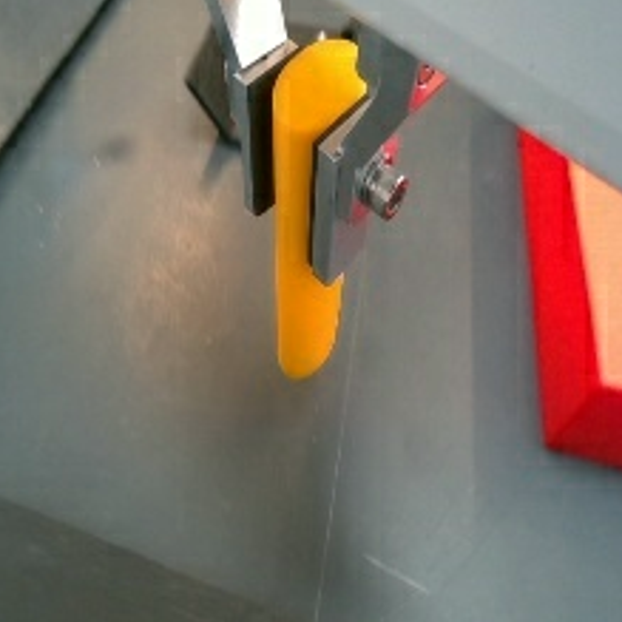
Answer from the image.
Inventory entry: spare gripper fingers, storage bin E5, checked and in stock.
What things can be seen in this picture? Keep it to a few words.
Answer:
Metal gripper jaws, a yellow rounded piece, a red-edged object, a grey surface
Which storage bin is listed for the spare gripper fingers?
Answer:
The spare gripper fingers are listed in storage bin E5.
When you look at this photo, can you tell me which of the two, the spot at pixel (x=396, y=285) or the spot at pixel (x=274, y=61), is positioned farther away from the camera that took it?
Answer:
The spot at pixel (x=396, y=285).
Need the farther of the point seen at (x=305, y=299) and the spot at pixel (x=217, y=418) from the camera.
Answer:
The spot at pixel (x=217, y=418).
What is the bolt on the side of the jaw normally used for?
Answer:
A bolt is normally used to fasten parts together.
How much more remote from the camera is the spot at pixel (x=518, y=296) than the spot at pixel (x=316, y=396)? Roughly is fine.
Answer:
Approximately 35 mm.
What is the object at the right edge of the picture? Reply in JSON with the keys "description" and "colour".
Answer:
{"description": "flat-sided object with an angled corner, partly out of view", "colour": "red with a light orange area"}
